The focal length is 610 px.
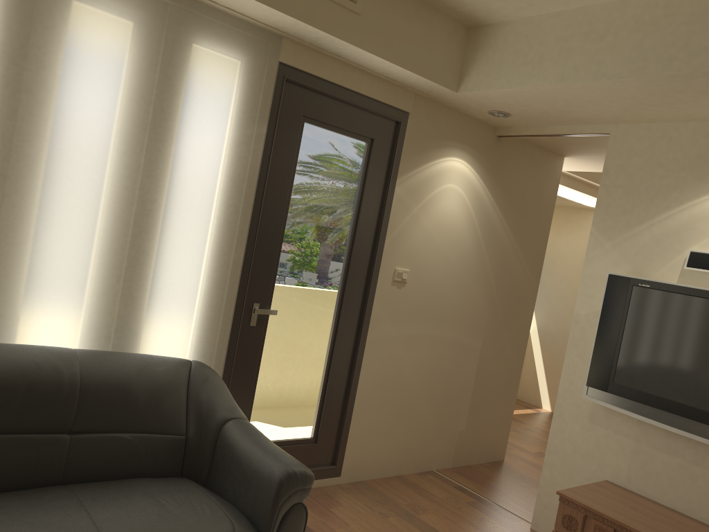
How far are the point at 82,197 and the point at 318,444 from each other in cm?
210

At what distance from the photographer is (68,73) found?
104 inches

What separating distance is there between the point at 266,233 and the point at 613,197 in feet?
6.94

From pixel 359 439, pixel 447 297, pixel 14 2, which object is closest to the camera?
pixel 14 2

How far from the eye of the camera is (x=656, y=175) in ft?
11.7

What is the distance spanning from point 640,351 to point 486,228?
1543 mm

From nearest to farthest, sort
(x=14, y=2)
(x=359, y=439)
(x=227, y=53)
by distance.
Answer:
(x=14, y=2) → (x=227, y=53) → (x=359, y=439)

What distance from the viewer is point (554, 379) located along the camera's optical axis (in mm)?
7469

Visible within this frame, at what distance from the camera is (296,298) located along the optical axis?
12.1 feet

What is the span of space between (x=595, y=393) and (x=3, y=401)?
3.03 metres

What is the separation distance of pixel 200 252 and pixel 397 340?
161 centimetres

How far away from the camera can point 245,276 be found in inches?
133

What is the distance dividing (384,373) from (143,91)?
2339 millimetres

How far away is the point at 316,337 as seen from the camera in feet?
12.5

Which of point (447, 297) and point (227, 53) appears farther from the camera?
point (447, 297)

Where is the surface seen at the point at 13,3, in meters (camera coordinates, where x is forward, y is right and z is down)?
(2.49, -1.38, -1.06)

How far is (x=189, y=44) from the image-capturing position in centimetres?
297

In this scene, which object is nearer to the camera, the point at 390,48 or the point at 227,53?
the point at 227,53

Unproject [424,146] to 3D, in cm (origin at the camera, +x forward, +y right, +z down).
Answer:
(408, 47, -79)

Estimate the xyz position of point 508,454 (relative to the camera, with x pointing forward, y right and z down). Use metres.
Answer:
(5.39, 1.35, 1.66)

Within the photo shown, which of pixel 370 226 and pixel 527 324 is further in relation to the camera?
pixel 527 324

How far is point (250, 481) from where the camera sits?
2540mm

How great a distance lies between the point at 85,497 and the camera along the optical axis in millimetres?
2288
